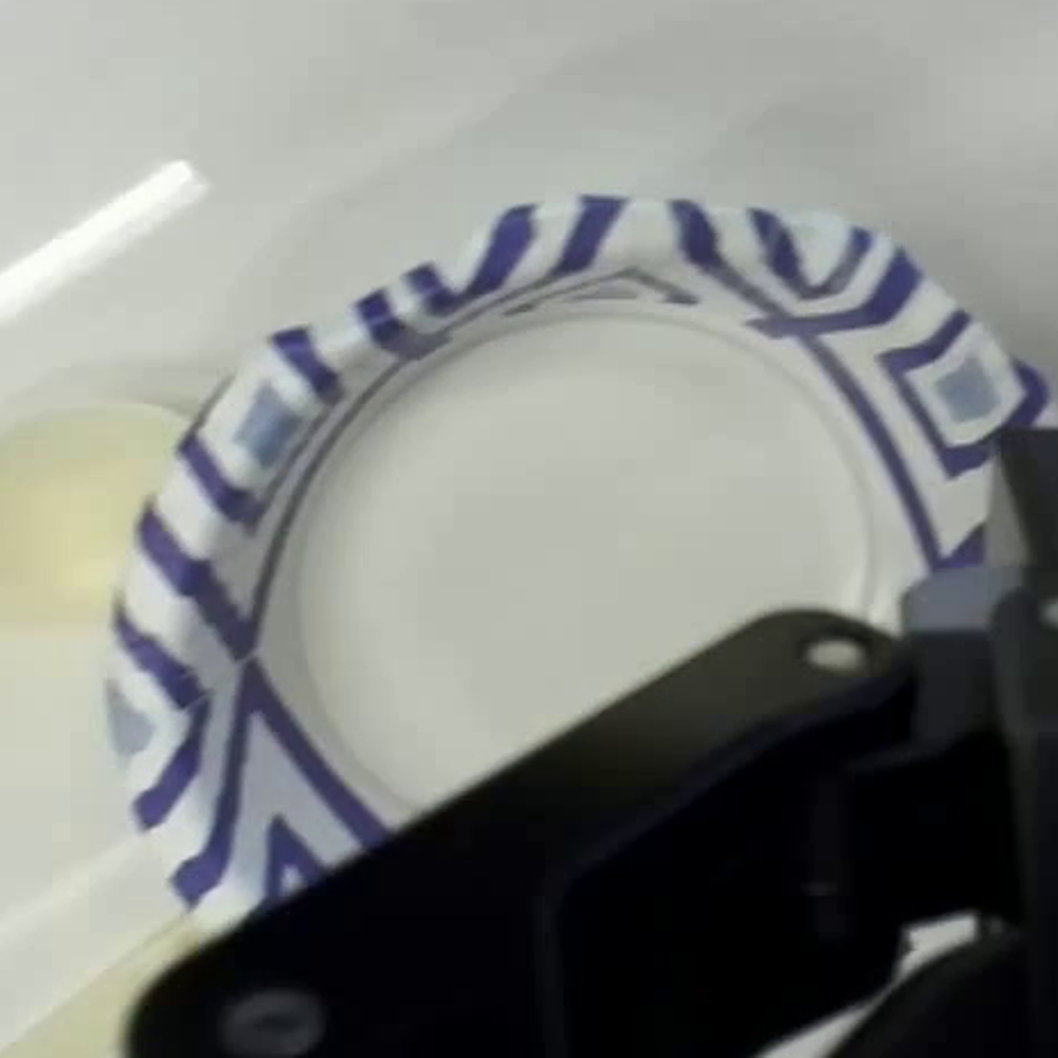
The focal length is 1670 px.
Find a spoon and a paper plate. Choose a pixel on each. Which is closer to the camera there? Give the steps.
Spoon: pixel (10, 546), depth ≈ 24.8 cm
Paper plate: pixel (619, 438), depth ≈ 27.6 cm
Depths: 24.8 < 27.6
Closer: spoon
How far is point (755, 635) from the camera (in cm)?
12.2
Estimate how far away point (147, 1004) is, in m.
0.086
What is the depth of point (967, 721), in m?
0.121
